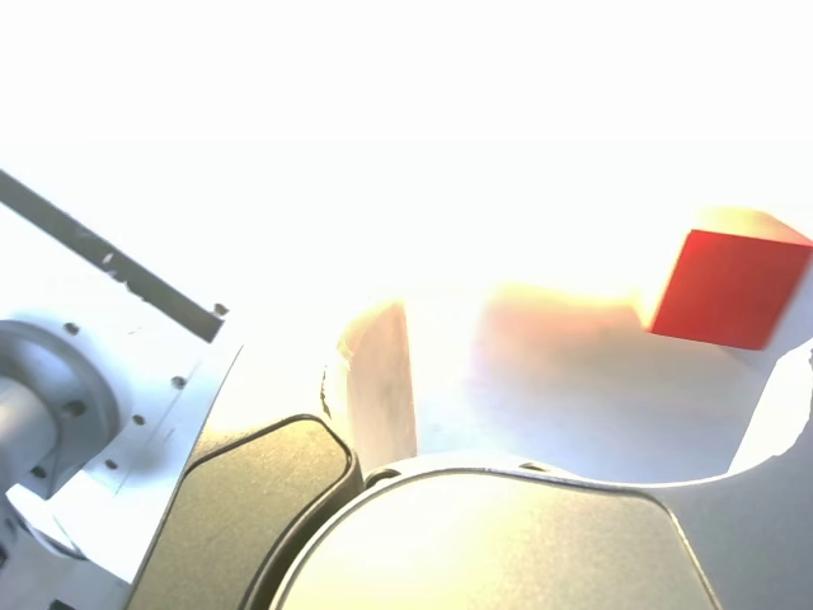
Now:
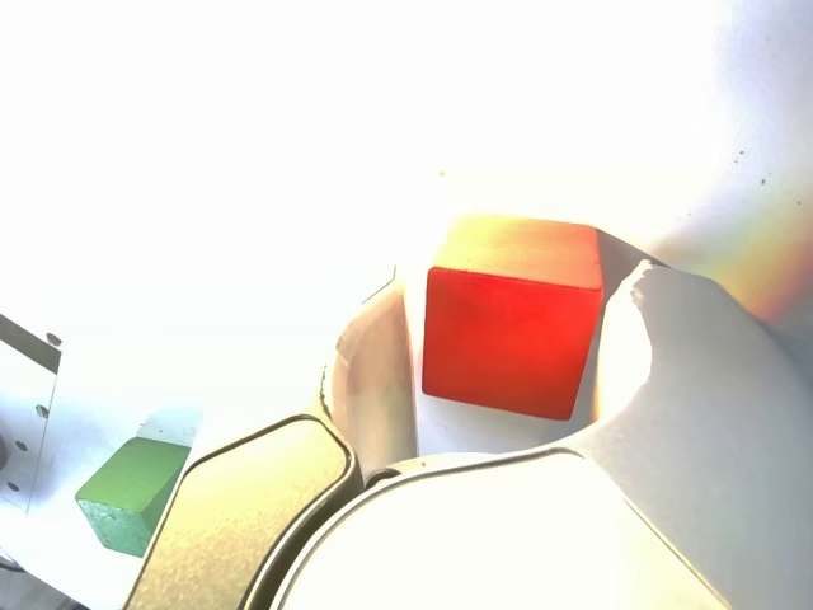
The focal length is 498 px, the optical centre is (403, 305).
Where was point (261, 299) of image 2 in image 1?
[457, 270]
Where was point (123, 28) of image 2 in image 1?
[400, 38]
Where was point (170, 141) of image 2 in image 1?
[413, 132]
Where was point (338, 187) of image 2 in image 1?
[558, 176]
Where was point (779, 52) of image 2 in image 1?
out of view
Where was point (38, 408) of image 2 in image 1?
[175, 379]
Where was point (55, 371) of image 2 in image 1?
[209, 341]
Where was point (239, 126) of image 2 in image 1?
[483, 123]
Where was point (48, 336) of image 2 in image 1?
[216, 306]
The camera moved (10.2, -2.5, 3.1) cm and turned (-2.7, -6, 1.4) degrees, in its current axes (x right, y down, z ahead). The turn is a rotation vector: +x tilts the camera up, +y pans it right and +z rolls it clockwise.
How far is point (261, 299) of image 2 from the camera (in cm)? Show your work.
Match in image 1: (457, 270)
Lens distortion: small
Corrected for the turn = (457, 270) rotated by (2.7, 6, -1.4) degrees = (510, 244)
Shift in x = 510 - 261 = 249 px
Pixels from centre = 510 - 403 = 107 px
Depth = (focal length * move right - pixels from centre * move ahead) / shift = (498 * 10.2 - 107 * 3.1) / 249 = (5079.6 - 331.7) / 249 = 4747.9 / 249 = 19.1 cm
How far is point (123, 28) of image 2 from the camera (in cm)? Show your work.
Match in image 1: (400, 38)
Lens distortion: small
Corrected for the turn = (400, 38) rotated by (2.7, 6, -1.4) degrees = (446, 5)
Shift in x = 446 - 123 = 323 px
Pixels from centre = 446 - 403 = 43 px
Depth = (focal length * move right - pixels from centre * move ahead) / shift = (498 * 10.2 - 43 * 3.1) / 323 = (5079.6 - 133.3) / 323 = 4946.3 / 323 = 15.3 cm
